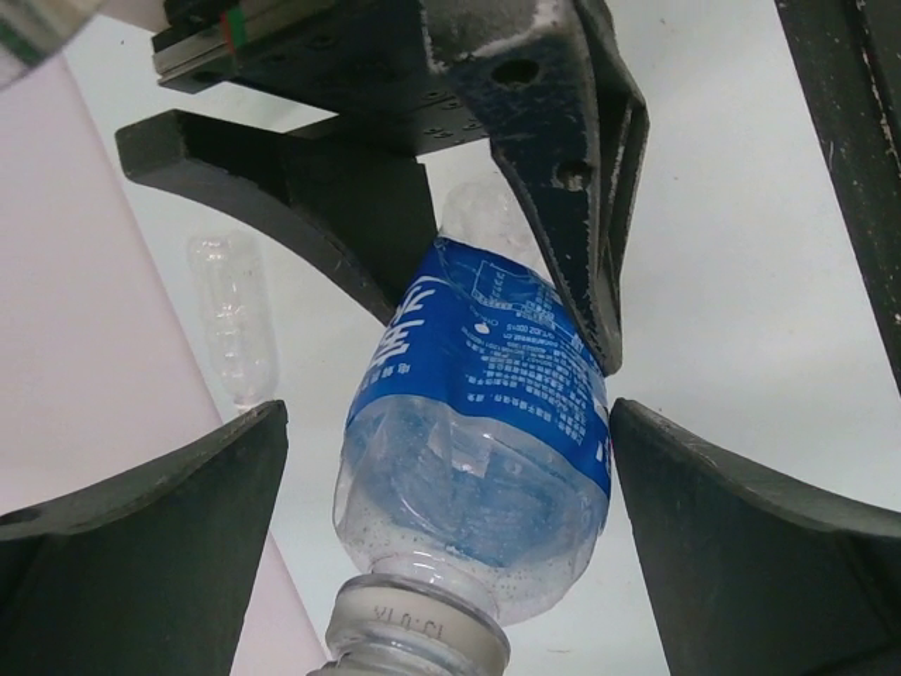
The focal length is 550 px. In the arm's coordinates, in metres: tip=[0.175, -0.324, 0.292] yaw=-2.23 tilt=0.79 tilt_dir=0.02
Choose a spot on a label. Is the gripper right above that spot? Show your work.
Label: pixel (480, 338)
Spot straight below the gripper: (448, 407)
Offset right in the image ~ 0.014 m
Offset up in the image ~ 0.023 m
Image right, in the arm's axes = (cos(yaw), sin(yaw)) = (cos(-2.23), sin(-2.23)) = (-0.612, -0.790)
Image up, in the arm's axes = (-sin(yaw), cos(yaw)) = (0.790, -0.612)
Move = offset right * image right + offset up * image up = 0.014 * (-0.612, -0.790) + 0.023 * (0.790, -0.612) = (0.010, -0.025) m
New position = tip + move = (0.175, -0.324) + (0.010, -0.025) = (0.185, -0.349) m
Length of the move = sqrt(0.010**2 + (-0.025)**2) = 0.027 m
Lined up (within 0.02 m)? 0.027 >= 0.02, so no
